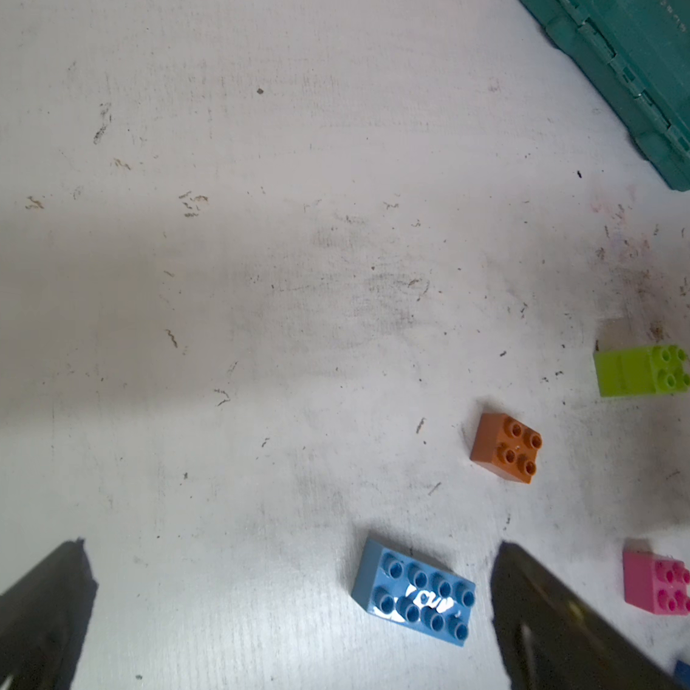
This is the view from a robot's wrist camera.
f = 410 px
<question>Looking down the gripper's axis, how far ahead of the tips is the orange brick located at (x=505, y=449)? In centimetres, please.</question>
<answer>13.1 cm.</answer>
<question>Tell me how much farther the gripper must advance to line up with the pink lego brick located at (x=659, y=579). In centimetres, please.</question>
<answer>11.4 cm.</answer>
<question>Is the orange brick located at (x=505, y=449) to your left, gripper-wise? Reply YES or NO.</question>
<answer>NO.</answer>
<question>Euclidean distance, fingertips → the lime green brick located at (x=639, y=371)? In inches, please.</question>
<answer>12.5 in.</answer>
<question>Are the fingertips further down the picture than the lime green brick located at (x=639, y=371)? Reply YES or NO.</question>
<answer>YES.</answer>
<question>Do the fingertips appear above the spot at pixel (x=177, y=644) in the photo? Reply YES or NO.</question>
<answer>YES.</answer>
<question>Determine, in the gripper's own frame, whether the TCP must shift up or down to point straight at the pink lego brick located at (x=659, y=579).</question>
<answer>Down.</answer>
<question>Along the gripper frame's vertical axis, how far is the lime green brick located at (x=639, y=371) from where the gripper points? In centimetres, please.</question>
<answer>6.5 cm down.</answer>
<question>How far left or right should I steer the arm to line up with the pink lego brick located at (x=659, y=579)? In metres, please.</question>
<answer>0.252 m right.</answer>
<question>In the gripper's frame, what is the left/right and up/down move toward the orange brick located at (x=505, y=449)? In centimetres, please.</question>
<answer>13.3 cm right; 8.4 cm down.</answer>
